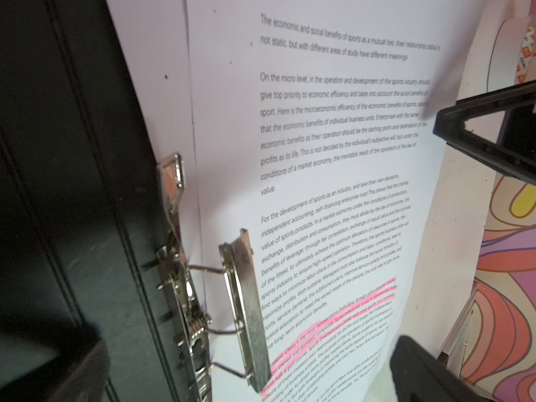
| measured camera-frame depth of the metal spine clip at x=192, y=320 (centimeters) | 11.5 |
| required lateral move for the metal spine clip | left |
